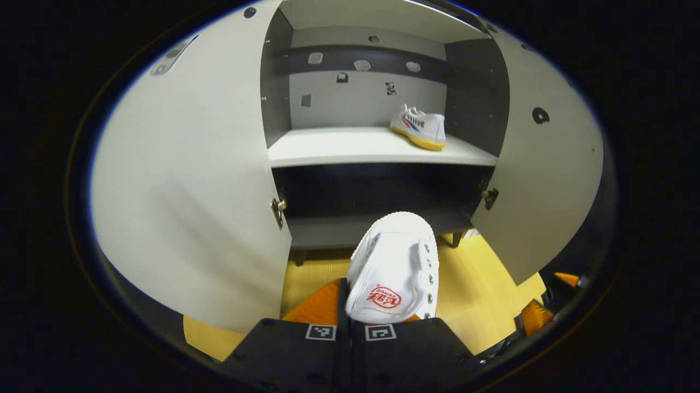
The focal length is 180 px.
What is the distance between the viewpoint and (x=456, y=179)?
43.2 centimetres

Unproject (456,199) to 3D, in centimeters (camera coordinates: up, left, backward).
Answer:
(-0.5, -31.1, -44.0)

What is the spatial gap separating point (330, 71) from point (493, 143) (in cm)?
46.8

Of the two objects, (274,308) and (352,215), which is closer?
(274,308)

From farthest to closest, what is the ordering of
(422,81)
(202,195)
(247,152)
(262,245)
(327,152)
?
(422,81) → (327,152) → (262,245) → (247,152) → (202,195)

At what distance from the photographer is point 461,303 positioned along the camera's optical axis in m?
0.288

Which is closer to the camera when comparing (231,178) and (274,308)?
(231,178)

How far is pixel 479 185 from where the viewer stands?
0.336 metres

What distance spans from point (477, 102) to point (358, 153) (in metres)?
0.373

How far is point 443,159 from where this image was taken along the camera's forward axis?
0.264 meters

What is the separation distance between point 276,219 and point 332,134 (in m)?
0.240

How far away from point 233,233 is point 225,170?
7.1 cm

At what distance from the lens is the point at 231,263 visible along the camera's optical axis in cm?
13.0

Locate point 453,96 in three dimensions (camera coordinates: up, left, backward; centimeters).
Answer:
(35.2, -31.9, -37.4)

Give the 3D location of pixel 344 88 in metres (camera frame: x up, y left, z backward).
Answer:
(0.349, 0.014, -0.400)

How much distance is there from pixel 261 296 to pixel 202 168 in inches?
7.38

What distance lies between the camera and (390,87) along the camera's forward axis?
403mm

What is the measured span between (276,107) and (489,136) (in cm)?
48.3

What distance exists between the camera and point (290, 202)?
0.449 metres

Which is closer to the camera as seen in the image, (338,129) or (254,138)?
(254,138)

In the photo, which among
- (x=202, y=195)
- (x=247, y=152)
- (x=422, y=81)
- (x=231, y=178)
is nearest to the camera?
(x=202, y=195)

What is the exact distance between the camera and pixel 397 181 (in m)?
0.541

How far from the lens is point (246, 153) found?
16.9 centimetres
